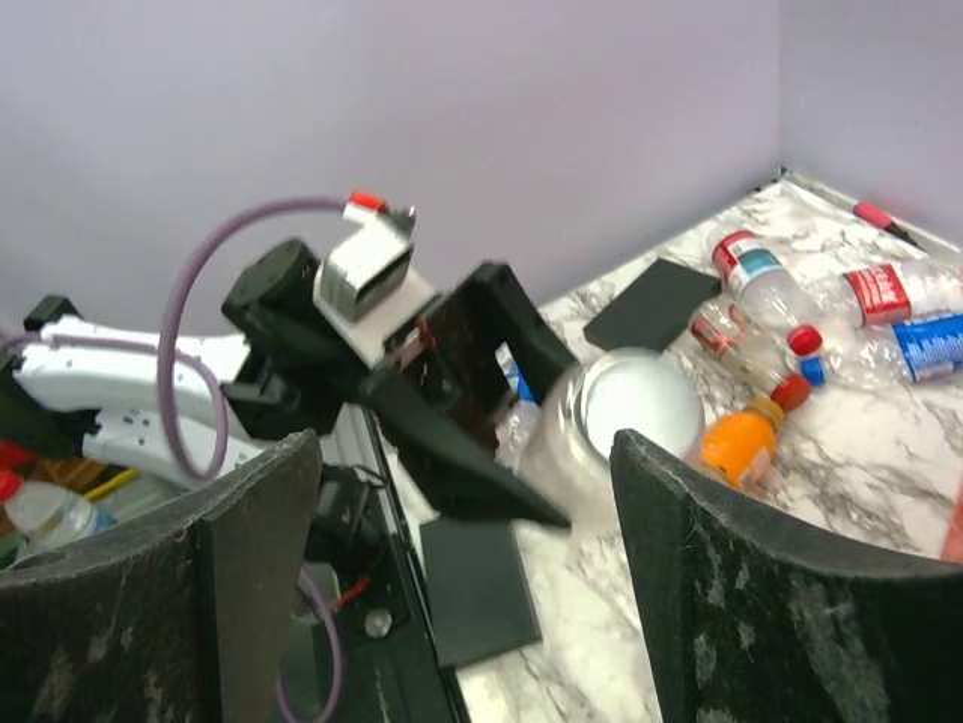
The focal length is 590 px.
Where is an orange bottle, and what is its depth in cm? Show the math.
Position in the image: (738, 455)
Edge pixels: (713, 425), (774, 454)
Apparent size = √((774 - 713)² + (454 - 425)²) = 68 px
Actual size ≈ 6.2 cm
Distance = focal length · actual size / apparent size = 590 · 6.2 / 68 = 53.8 cm
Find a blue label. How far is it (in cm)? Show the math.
Position in the image: (930, 345)
Edge pixels: (927, 322), (934, 375)
Apparent size = √((934 - 927)² + (375 - 322)²) = 53 px
Actual size ≈ 5.4 cm
Distance = focal length · actual size / apparent size = 590 · 5.4 / 53 = 60.1 cm
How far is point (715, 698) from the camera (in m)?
0.082
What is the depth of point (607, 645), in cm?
53.7
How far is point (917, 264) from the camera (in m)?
0.650
